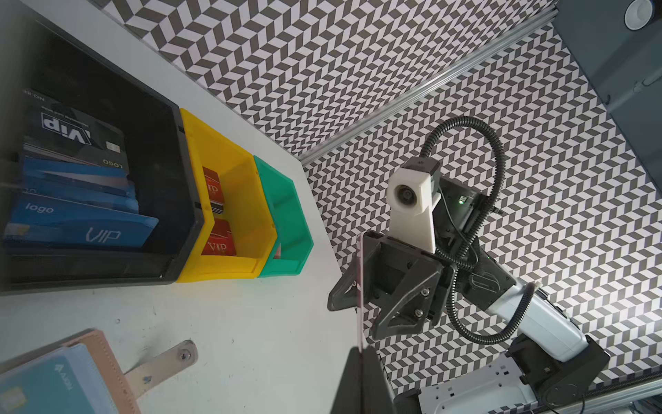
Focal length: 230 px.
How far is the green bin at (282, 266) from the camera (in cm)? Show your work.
Real size: about 19.0 cm
Edge pixels: (282, 174), (287, 275)
Size in pixels = sqrt((287 - 282)^2 + (275 - 174)^2) = 101 px
Distance = focal length * real size / size in pixels = 230 * 19.0 / 101 = 43.3 cm
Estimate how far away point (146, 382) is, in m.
0.20
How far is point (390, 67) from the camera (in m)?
0.72
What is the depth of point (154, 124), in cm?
26.0
